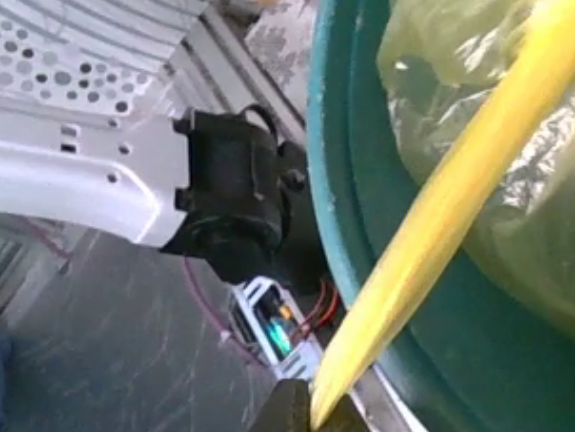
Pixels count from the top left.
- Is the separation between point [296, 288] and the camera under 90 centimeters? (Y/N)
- Y
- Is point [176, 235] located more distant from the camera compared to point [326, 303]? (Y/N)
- N
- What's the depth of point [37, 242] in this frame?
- About 85.7 centimeters
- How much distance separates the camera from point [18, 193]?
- About 34.7 centimeters
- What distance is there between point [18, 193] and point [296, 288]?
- About 20.9 centimeters
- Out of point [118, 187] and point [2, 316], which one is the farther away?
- Point [2, 316]
